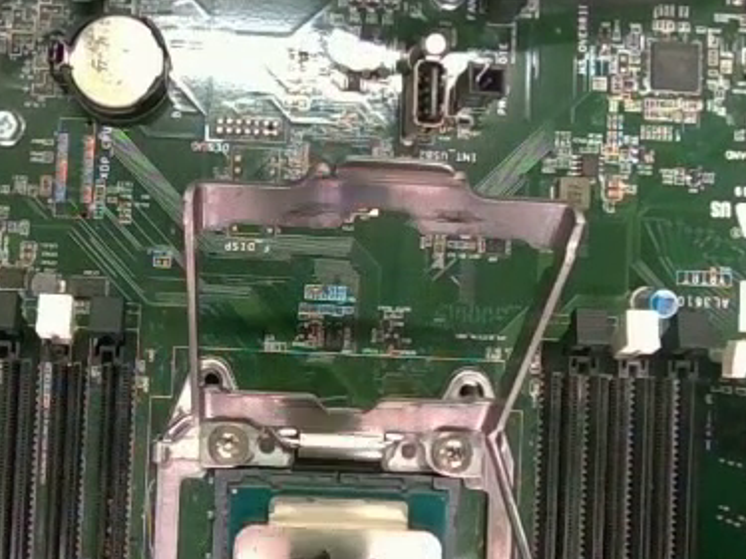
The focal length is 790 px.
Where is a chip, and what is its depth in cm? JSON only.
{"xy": [673, 58], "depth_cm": 17.8}
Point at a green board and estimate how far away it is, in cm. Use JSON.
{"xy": [619, 118], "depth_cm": 17.7}
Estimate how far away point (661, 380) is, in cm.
16.9
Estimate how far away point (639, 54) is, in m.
0.177
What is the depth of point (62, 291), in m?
0.170
